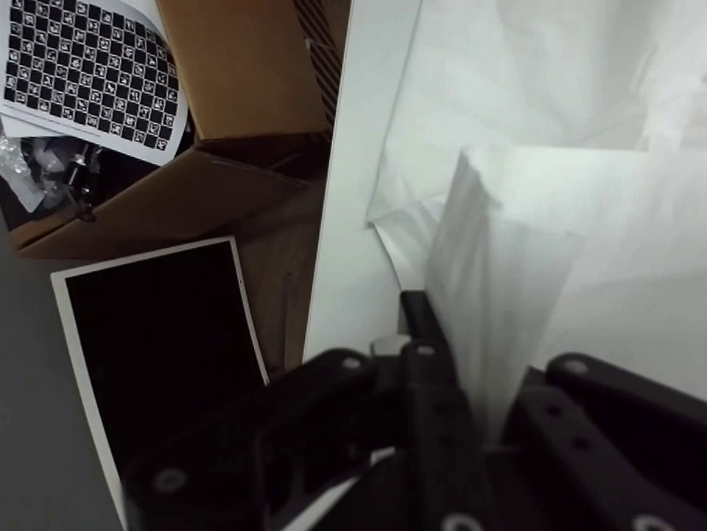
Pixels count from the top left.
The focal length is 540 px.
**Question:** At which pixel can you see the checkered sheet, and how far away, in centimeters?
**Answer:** (91, 74), 78.5 centimetres

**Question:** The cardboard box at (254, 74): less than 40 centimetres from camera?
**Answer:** Nope.

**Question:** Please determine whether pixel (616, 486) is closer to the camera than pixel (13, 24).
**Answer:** Yep.

